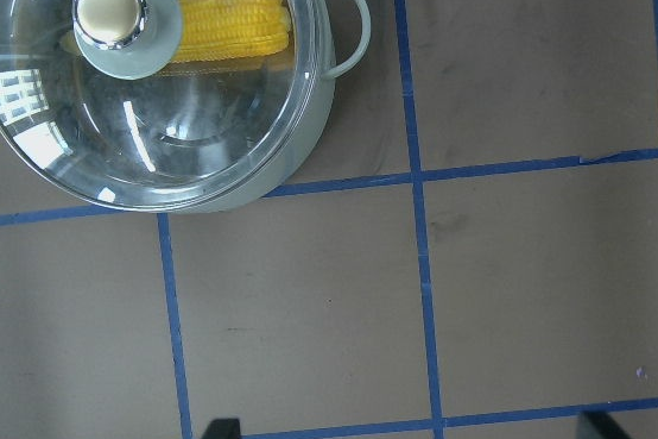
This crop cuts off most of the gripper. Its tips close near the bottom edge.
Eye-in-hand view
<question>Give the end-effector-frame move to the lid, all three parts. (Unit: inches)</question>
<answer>left 6.5, then up 3.8, then forward 10.8</answer>
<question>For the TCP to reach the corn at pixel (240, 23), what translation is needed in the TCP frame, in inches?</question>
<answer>left 4.1, then up 7.2, then forward 10.5</answer>
